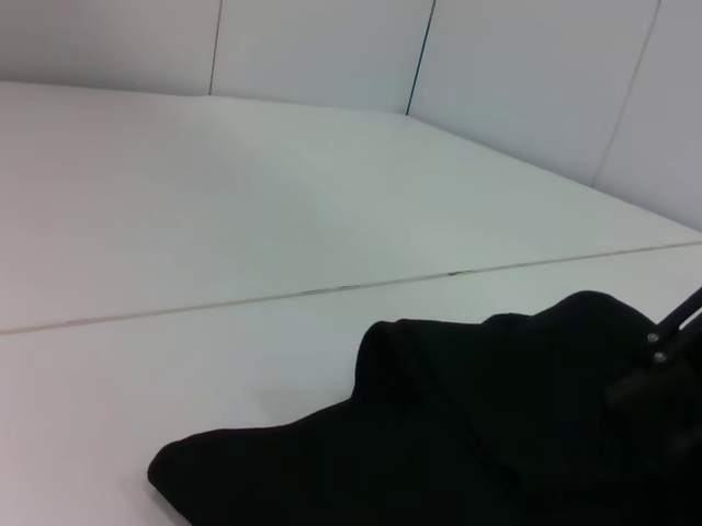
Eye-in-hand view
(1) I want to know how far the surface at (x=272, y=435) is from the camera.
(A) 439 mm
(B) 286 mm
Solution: B
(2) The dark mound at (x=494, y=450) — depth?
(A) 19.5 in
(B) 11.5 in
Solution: B
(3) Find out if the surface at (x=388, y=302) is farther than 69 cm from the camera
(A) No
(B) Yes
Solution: A
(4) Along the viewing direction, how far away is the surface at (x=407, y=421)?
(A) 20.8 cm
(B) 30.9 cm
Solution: B
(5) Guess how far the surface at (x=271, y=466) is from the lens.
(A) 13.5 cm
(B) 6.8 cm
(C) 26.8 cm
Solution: C
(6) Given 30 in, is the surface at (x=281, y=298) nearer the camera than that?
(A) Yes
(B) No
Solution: A
